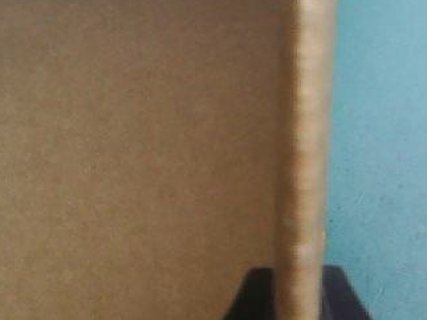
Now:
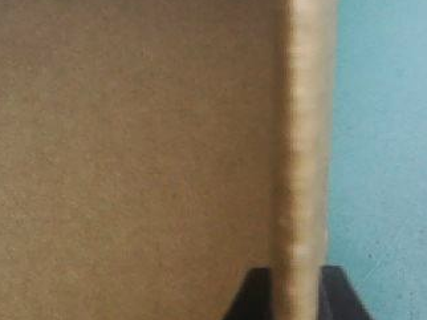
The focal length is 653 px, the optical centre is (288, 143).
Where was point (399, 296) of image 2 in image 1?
[357, 260]
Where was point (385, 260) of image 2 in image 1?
[344, 226]
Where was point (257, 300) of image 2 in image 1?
on the gripper
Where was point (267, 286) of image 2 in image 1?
on the gripper
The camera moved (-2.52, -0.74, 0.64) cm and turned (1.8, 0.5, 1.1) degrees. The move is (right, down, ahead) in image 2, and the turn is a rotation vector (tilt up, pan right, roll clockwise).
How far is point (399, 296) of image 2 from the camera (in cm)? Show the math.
Match in image 1: (357, 260)
Lens distortion: small
With the camera's turn undone = (357, 260) rotated by (-1.8, -0.5, -1.1) degrees = (354, 280)
Disparity in x = 354 - 399 = -45 px
Pixels from centre = 354 - 288 = 66 px
Depth = (focal length * move right - pixels from centre * move ahead) / disparity = (653 * (-2.52) - 66 * 0.64) / (-45) = (-1645.56 - 42.24) / (-45) = -1687.8 / (-45) = 37.5 cm
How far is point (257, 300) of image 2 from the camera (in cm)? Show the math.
Match in image 1: it moves with the camera, so can't triangulate
Depth: about 10.3 cm
